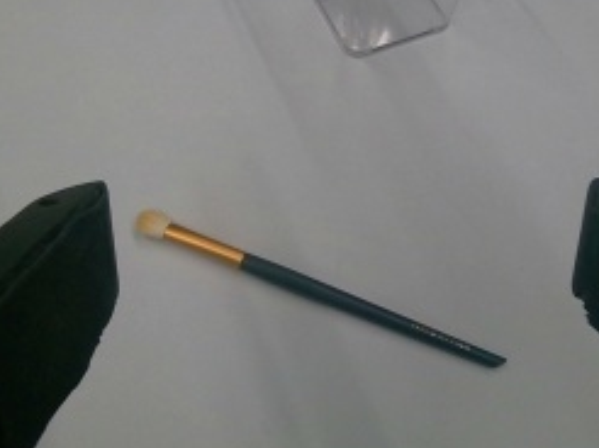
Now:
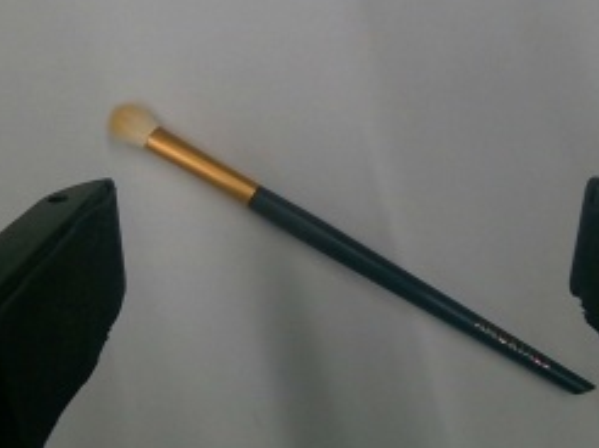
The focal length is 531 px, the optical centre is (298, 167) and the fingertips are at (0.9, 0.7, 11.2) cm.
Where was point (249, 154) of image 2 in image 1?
[237, 237]
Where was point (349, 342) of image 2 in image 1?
[327, 359]
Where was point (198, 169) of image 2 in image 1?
[202, 246]
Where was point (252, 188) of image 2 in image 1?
[241, 255]
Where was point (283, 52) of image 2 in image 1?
[254, 165]
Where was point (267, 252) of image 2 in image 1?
[256, 301]
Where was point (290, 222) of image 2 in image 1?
[273, 275]
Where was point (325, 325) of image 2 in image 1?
[307, 349]
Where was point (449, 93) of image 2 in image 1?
[371, 178]
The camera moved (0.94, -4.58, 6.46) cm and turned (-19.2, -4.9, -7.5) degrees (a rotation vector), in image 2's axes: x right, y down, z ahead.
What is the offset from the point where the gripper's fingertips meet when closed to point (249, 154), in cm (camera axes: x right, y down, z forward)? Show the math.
Same point in image 1: (237, 237)
Lens distortion: small
With the camera's turn undone = (237, 237) rotated by (19.2, 4.9, 7.5) degrees = (286, 52)
Disparity in y = 52 - 154 = -102 px
Pixels from centre = 52 - 167 = -115 px
Depth = (focal length · move down - pixels from centre · move ahead) / disparity = (531 · (-4.58) - (-115) · 6.46) / (-102) = (-2431.98 - (-742.9)) / (-102) = -1689.08 / (-102) = 16.6 cm
Right of the camera = (x - centre x) · depth / focal length = (249 - 298) · 16.6 / 531 = -1.5 cm
Down from the camera = (y - centre y) · depth / focal length = (154 - 167) · 16.6 / 531 = -0.4 cm
From the fingertips = (right, down, depth) - fingertips = (-1.5, -0.4, 16.6) - (0.9, 0.7, 11.2) = (-2.4, -1.1, 5.4) cm
Between the fingers? no
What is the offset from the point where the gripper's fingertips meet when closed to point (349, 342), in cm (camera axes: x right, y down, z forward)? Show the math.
Same point in image 1: (327, 359)
Lens distortion: small
With the camera's turn undone = (327, 359) rotated by (19.2, 4.9, 7.5) degrees = (357, 179)
Disparity in y = 179 - 342 = -163 px
Pixels from centre = 179 - 167 = 12 px
Depth = (focal length · move down - pixels from centre · move ahead) / disparity = (531 · (-4.58) - 12 · 6.46) / (-163) = (-2431.98 - 77.52) / (-163) = -2509.5 / (-163) = 15.4 cm
Right of the camera = (x - centre x) · depth / focal length = (349 - 298) · 15.4 / 531 = 1.5 cm
Down from the camera = (y - centre y) · depth / focal length = (342 - 167) · 15.4 / 531 = 5.1 cm
From the fingertips = (right, down, depth) - fingertips = (1.5, 5.1, 15.4) - (0.9, 0.7, 11.2) = (0.6, 4.4, 4.2) cm
Between the fingers? no
